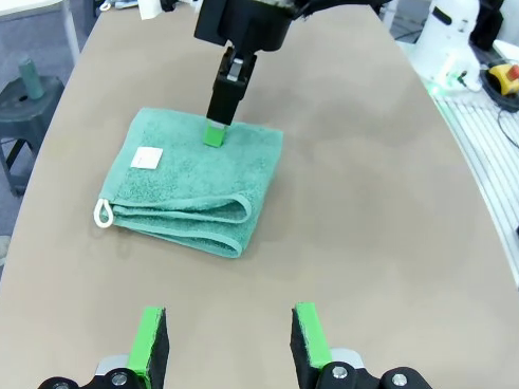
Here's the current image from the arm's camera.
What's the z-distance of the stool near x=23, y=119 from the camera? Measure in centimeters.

Approx. 117.4 centimeters.

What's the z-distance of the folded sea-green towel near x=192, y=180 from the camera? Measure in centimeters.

Approx. 42.8 centimeters.

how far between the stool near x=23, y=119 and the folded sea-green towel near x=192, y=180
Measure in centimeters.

Approx. 105.1 centimeters.

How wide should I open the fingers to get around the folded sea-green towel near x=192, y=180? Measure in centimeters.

Approx. 17.8 centimeters.

